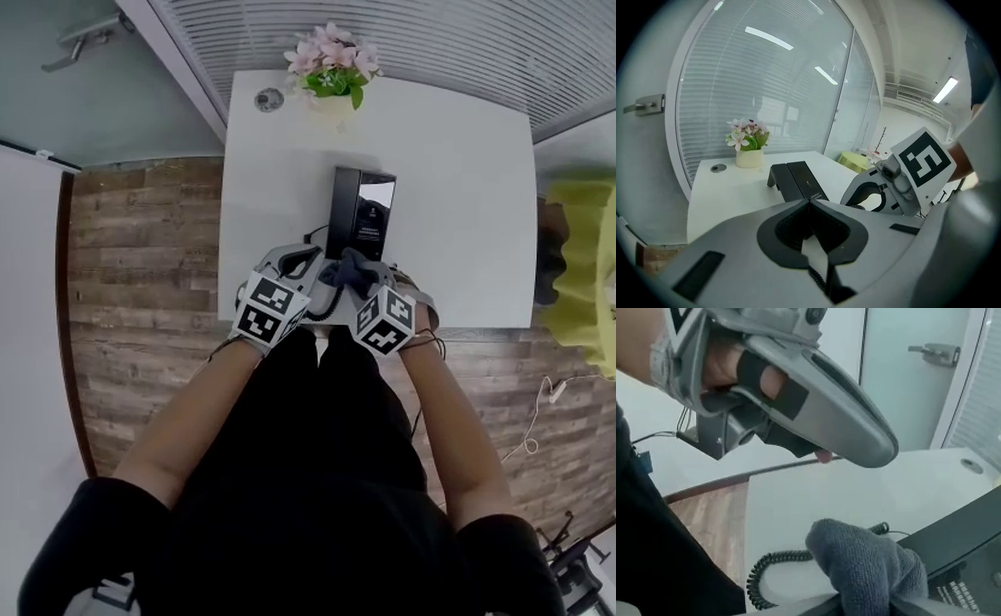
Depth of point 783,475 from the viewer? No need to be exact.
332 millimeters
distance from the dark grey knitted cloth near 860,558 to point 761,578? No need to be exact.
150 millimeters
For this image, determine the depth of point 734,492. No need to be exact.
1592 millimeters
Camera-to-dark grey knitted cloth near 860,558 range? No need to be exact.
76 millimeters
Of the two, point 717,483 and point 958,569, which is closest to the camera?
point 958,569
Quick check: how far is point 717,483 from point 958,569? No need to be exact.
1862 millimeters
